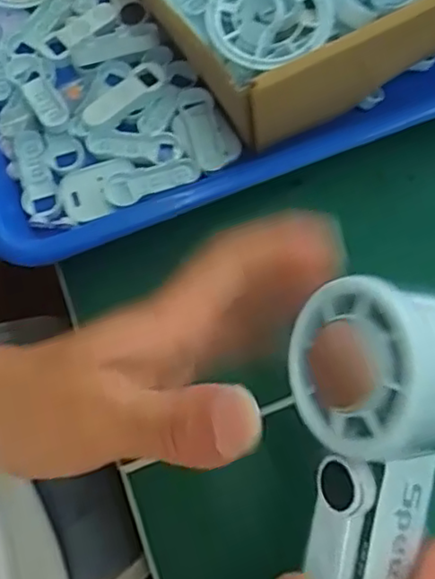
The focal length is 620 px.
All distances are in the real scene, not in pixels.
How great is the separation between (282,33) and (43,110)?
5.34 inches

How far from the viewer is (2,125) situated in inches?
12.91

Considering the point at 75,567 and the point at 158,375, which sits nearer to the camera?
the point at 158,375

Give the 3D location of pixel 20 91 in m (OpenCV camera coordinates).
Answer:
(-0.109, -0.109, 0.330)

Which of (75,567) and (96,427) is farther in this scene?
(75,567)

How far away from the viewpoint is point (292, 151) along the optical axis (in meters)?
0.305

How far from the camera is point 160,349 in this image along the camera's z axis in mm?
207

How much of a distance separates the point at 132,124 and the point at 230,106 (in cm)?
7.4

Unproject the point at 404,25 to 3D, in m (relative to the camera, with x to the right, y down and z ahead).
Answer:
(0.083, -0.117, 0.260)

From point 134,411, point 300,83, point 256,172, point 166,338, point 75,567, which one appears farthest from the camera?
point 75,567

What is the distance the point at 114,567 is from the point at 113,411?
195 millimetres

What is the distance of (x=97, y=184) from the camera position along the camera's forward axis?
32.8 centimetres

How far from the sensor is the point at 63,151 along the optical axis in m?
0.331

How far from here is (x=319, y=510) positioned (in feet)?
0.747

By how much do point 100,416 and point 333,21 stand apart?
0.201 m

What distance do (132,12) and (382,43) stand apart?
0.155 meters

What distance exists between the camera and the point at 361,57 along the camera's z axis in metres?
0.271

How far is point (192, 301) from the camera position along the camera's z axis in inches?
8.42

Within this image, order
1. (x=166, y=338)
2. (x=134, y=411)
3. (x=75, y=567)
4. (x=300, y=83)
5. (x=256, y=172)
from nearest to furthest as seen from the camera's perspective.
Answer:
1. (x=134, y=411)
2. (x=166, y=338)
3. (x=300, y=83)
4. (x=256, y=172)
5. (x=75, y=567)

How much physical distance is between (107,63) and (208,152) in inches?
3.11

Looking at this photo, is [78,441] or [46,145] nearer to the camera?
[78,441]

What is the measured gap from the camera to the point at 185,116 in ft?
1.098

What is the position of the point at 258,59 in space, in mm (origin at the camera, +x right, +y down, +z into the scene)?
(19, -105, 272)
